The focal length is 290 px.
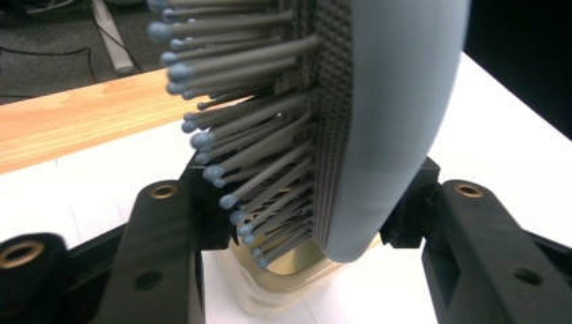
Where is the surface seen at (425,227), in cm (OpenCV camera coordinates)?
(4.2, 1.9, 8.7)

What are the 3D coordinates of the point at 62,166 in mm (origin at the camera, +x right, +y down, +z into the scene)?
(-185, 4, 240)

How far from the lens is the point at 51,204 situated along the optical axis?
0.729ft

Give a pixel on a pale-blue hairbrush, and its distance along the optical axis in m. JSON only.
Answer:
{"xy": [377, 122], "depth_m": 0.053}

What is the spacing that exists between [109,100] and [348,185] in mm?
320

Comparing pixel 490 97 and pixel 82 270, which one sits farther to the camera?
pixel 490 97

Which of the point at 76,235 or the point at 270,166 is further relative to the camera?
the point at 76,235

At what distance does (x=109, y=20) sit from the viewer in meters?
1.302

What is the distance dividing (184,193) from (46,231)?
0.662ft

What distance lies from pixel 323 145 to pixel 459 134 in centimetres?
33.8

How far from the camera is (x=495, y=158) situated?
32.9 centimetres

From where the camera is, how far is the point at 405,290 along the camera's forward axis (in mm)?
232

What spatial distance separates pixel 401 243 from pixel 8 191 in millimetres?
280

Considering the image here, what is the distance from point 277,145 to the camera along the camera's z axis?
6.9 cm

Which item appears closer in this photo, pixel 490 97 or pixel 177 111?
pixel 177 111

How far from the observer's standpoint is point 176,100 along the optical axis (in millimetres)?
321

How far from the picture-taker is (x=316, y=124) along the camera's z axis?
64mm

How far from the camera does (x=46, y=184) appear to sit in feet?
0.754
